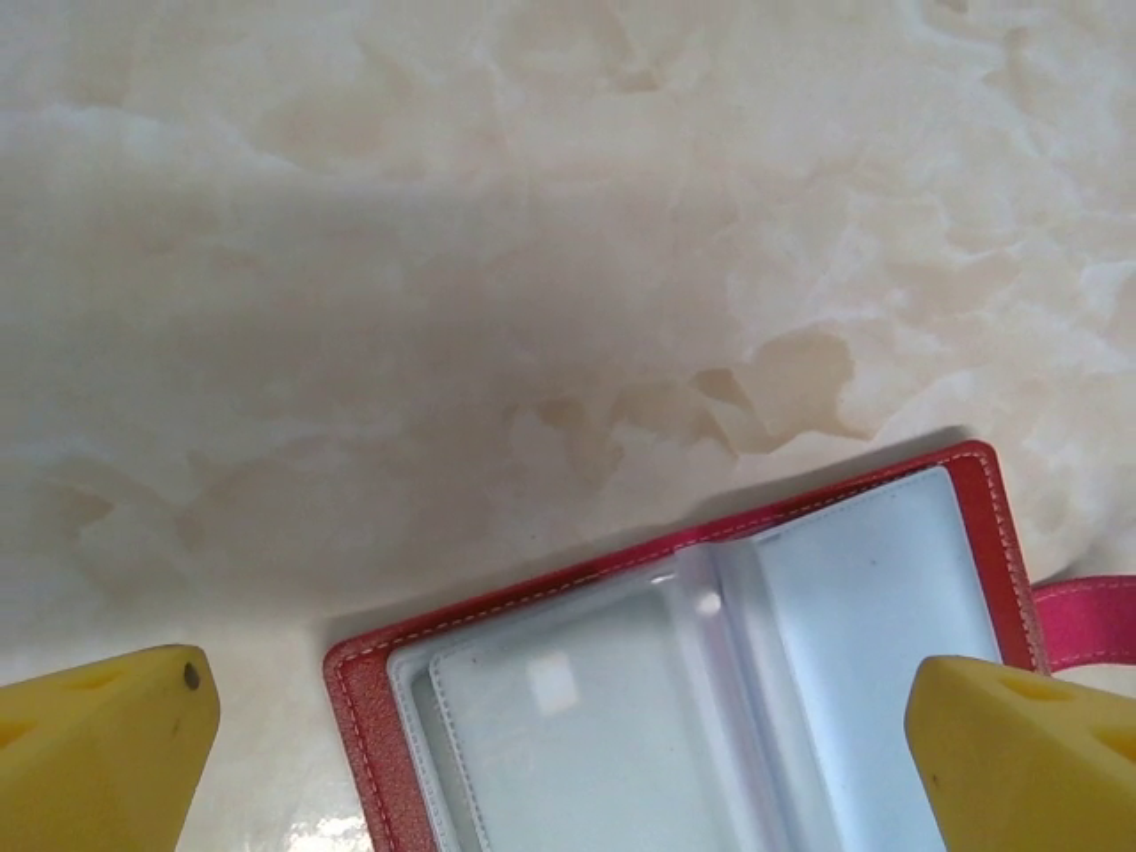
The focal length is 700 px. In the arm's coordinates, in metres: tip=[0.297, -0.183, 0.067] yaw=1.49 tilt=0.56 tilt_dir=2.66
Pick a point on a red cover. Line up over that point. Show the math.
Red cover: pixel (357, 678)
Where the gripper would land: (500, 609)
Error right in the picture ~ -0.028 m
Error up in the picture ~ -0.012 m
Picture right, in the arm's axes = (cos(yaw), sin(yaw)) = (cos(1.49), sin(1.49)) = (0.081, 0.997)
Picture up, in the arm's axes = (-sin(yaw), cos(yaw)) = (-0.997, 0.081)
Move = error right * picture right + error up * picture up = -0.028 * (0.081, 0.997) + (-0.012) * (-0.997, 0.081) = (0.010, -0.029) m
Goal = tip + move = (0.297, -0.183) + (0.010, -0.029) = (0.307, -0.212) m
Distance to move = sqrt(0.010**2 + (-0.029)**2) = 0.031 m
Lined up before moving (within 0.02 m)? 0.031 >= 0.02, so no
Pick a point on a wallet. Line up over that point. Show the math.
Wallet: pixel (687, 691)
Where the gripper would land: (500, 609)
Error right in the picture ~ 0.042 m
Error up in the picture ~ -0.020 m
Picture right, in the arm's axes = (cos(yaw), sin(yaw)) = (cos(1.49), sin(1.49)) = (0.081, 0.997)
Picture up, in the arm's axes = (-sin(yaw), cos(yaw)) = (-0.997, 0.081)
Move = error right * picture right + error up * picture up = 0.042 * (0.081, 0.997) + (-0.020) * (-0.997, 0.081) = (0.023, 0.040) m
Goal = tip + move = (0.297, -0.183) + (0.023, 0.040) = (0.320, -0.143) m
Distance to move = sqrt(0.023**2 + 0.040**2) = 0.046 m
Lined up before moving (within 0.02 m)? 0.046 >= 0.02, so no
